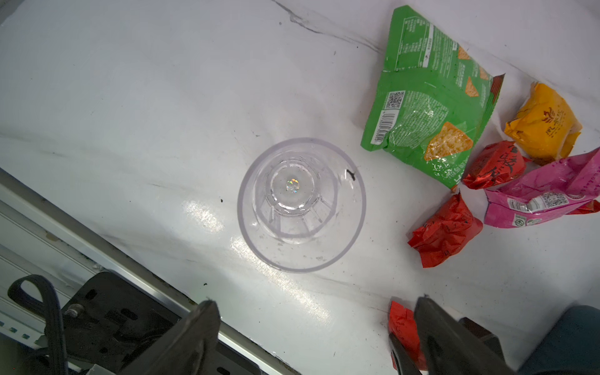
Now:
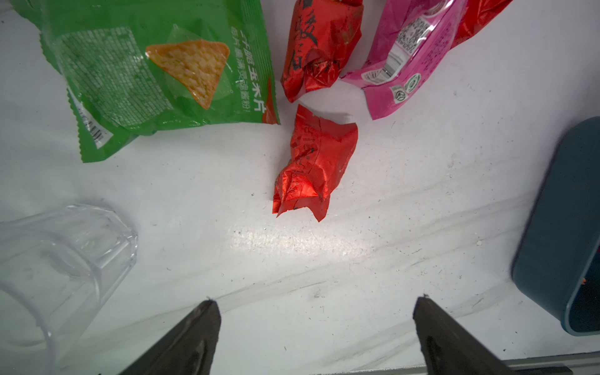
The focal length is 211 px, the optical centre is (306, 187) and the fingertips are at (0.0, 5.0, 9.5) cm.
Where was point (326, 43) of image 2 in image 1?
[513, 174]
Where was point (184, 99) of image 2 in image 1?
[420, 148]
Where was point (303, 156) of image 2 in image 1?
[458, 221]
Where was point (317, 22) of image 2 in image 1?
[516, 163]
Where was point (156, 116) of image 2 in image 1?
[403, 146]
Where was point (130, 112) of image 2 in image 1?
[401, 138]
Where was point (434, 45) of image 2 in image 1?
[561, 212]
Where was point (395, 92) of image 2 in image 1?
[516, 218]
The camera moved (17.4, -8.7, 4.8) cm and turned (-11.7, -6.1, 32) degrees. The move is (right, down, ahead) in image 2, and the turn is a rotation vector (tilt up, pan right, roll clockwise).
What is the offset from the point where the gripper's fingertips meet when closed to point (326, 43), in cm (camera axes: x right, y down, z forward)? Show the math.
Match in image 1: (513, 174)
Lens distortion: small
With the camera's turn undone = (513, 174) rotated by (11.7, 6.1, -32) degrees = (524, -15)
Disparity in x = 524 - 326 = 198 px
Pixels from centre = 524 - 306 = 218 px
Depth = (focal length * move right - pixels from centre * move ahead) / disparity = (211 * 17.4 - 218 * 4.8) / 198 = (3671.4 - 1046.4) / 198 = 2625 / 198 = 13.3 cm
Right of the camera ≈ 1.2 cm
Down from the camera ≈ -8.6 cm
From the fingertips = (right, down, depth) - fingertips = (1.2, -8.6, 13.3) - (0.0, 5.0, 9.5) = (1.2, -13.6, 3.8) cm
Between the fingers? no
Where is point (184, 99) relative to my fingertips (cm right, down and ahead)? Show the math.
Match in image 1: (420, 148)
Lens distortion: small
With the camera's turn undone = (420, 148) rotated by (11.7, 6.1, -32) degrees = (404, 27)
Disparity in x = 404 - 184 = 220 px
Pixels from centre = 404 - 306 = 98 px
Depth = (focal length * move right - pixels from centre * move ahead) / disparity = (211 * 17.4 - 98 * 4.8) / 220 = (3671.4 - 470.4) / 220 = 3201 / 220 = 14.6 cm
Right of the camera ≈ -8.5 cm
Down from the camera ≈ -5.6 cm
From the fingertips = (right, down, depth) - fingertips = (-8.5, -5.6, 14.6) - (0.0, 5.0, 9.5) = (-8.5, -10.6, 5.1) cm
Between the fingers? no
